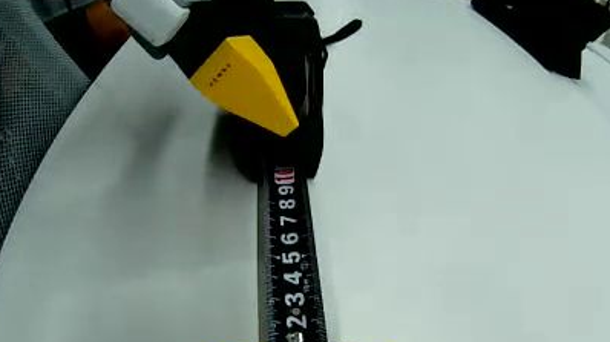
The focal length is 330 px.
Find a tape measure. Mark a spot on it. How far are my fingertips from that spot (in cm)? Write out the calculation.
Where the fingertips would meet: at (312, 334), depth ≈ 12.5 cm
Tape measure: at (293, 328), depth ≈ 11.4 cm
Ahead = object depth - fingertip depth = 11.4 - 12.5 = -1.1 cm
Right of the fingertips ≈ -0.7 cm
Down from the fingertips ≈ -0.8 cm
Distance = √(ahead² + right² + down²) = √((-1.1)² + (-0.7)² + (-0.8)²) = 1.5 cm
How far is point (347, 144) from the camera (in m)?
0.208
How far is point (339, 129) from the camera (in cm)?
21.9
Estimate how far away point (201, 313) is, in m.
0.137
